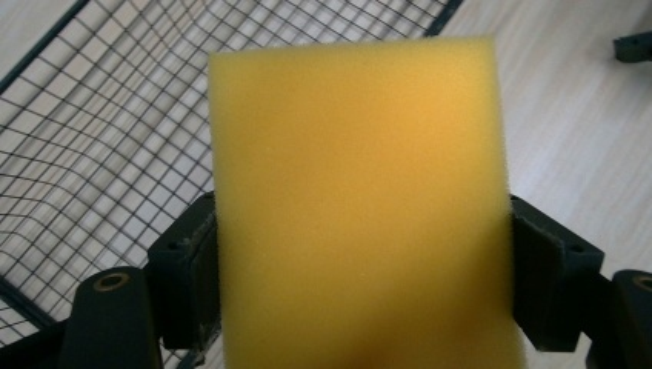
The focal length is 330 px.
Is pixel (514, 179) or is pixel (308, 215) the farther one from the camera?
It would be pixel (514, 179).
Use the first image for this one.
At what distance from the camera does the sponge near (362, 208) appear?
Roughly 7.5 cm from the viewpoint.
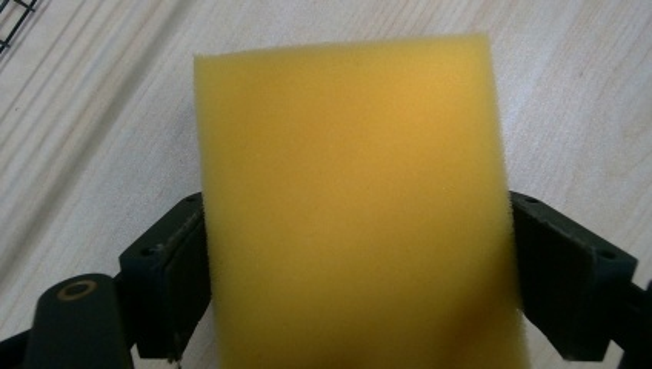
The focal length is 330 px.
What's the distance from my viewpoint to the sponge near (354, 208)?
Roughly 6.7 cm.
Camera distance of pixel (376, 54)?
Around 7.9 cm.
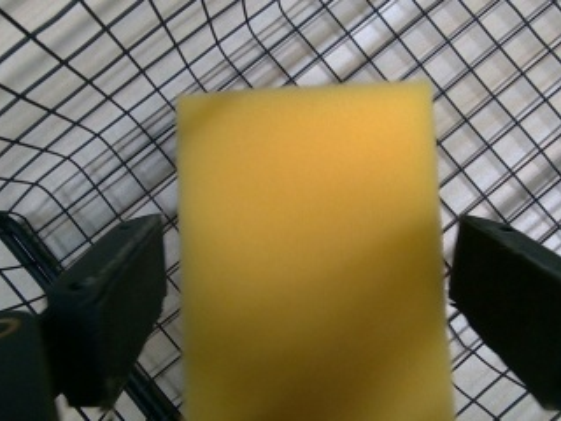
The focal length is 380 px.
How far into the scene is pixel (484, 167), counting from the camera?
About 13.7 cm from the camera.
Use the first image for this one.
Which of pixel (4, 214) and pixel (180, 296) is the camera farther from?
Pixel (4, 214) sits farther back.
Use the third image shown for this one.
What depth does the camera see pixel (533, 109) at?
The depth is 13.7 cm.
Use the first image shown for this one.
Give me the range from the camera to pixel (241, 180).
Depth: 7.6 cm.
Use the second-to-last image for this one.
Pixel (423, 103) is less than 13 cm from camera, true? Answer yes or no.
Yes
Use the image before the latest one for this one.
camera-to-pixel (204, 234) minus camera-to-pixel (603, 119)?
My estimate is -3.2 cm.
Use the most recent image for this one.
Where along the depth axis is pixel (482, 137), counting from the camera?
It's about 13.7 cm away.
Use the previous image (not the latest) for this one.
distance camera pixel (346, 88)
Approximately 7.6 cm.
